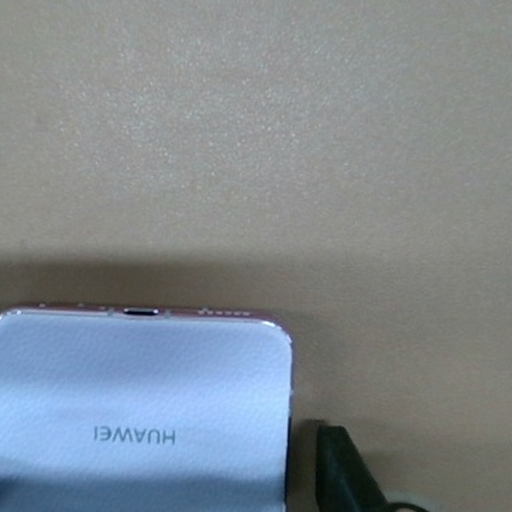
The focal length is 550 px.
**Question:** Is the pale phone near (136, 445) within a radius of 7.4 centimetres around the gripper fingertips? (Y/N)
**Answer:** Y

